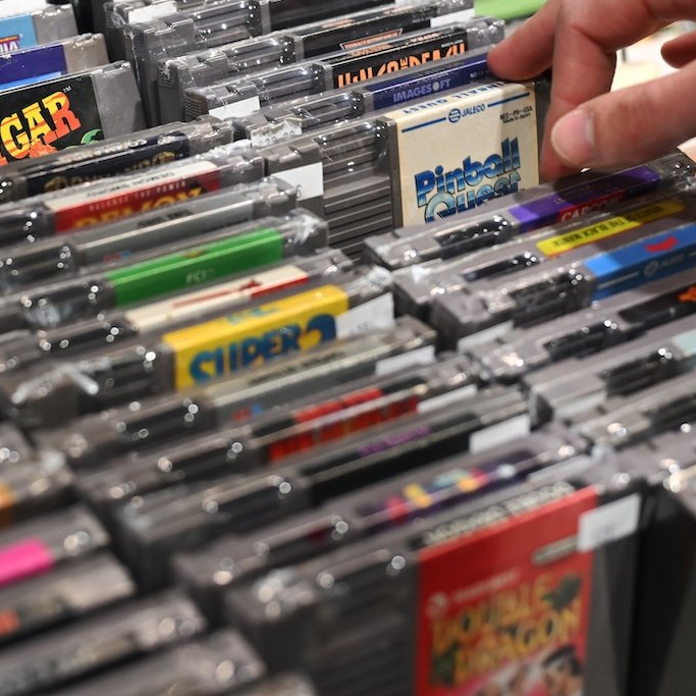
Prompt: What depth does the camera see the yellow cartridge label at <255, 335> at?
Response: Approx. 0.613m

